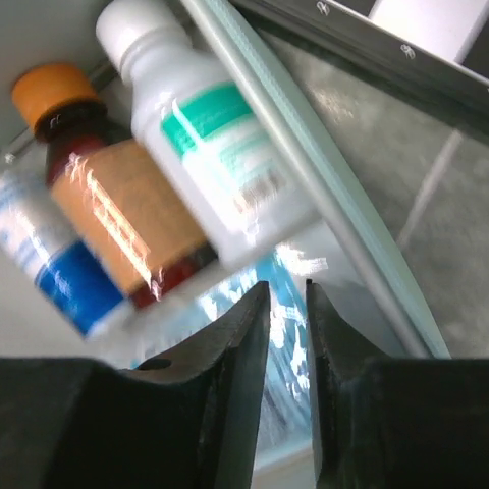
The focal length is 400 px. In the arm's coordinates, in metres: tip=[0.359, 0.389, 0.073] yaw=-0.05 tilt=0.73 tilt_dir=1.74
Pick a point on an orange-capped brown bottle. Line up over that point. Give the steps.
Orange-capped brown bottle: pixel (106, 183)
Where the gripper would land: (301, 275)
Offset right in the image: about -0.064 m
Offset up in the image: about 0.040 m
Image right, in the arm's axes = (cos(yaw), sin(yaw)) = (cos(-0.05), sin(-0.05)) = (0.999, -0.050)
Image up, in the arm's axes = (-sin(yaw), cos(yaw)) = (0.050, 0.999)
Move = offset right * image right + offset up * image up = -0.064 * (0.999, -0.050) + 0.040 * (0.050, 0.999) = (-0.062, 0.043) m
Target = tip + move = (0.359, 0.389) + (-0.062, 0.043) = (0.297, 0.432) m
Distance to move = sqrt((-0.062)^2 + 0.043^2) = 0.075 m
Lined up before the move (within 0.02 m)? 0.075 >= 0.02, so no
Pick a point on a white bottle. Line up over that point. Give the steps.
White bottle: pixel (195, 122)
Where the gripper would land: (301, 275)
Offset right in the image: about -0.028 m
Offset up in the image: about 0.061 m
Image right, in the arm's axes = (cos(yaw), sin(yaw)) = (cos(-0.05), sin(-0.05)) = (0.999, -0.050)
Image up, in the arm's axes = (-sin(yaw), cos(yaw)) = (0.050, 0.999)
Move = offset right * image right + offset up * image up = -0.028 * (0.999, -0.050) + 0.061 * (0.050, 0.999) = (-0.025, 0.062) m
Target = tip + move = (0.359, 0.389) + (-0.025, 0.062) = (0.334, 0.451) m
Distance to move = sqrt((-0.025)^2 + 0.062^2) = 0.067 m
Lined up before the move (within 0.02 m)? 0.067 >= 0.02, so no
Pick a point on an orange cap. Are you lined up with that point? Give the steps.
Orange cap: pixel (52, 86)
Where the gripper would land: (301, 275)
Offset right in the image: about -0.089 m
Offset up in the image: about 0.077 m
Image right, in the arm's axes = (cos(yaw), sin(yaw)) = (cos(-0.05), sin(-0.05)) = (0.999, -0.050)
Image up, in the arm's axes = (-sin(yaw), cos(yaw)) = (0.050, 0.999)
Move = offset right * image right + offset up * image up = -0.089 * (0.999, -0.050) + 0.077 * (0.050, 0.999) = (-0.085, 0.081) m
Target = tip + move = (0.359, 0.389) + (-0.085, 0.081) = (0.274, 0.470) m
Distance to move = sqrt((-0.085)^2 + 0.081^2) = 0.117 m
Lined up (within 0.02 m)? 0.117 >= 0.02, so no
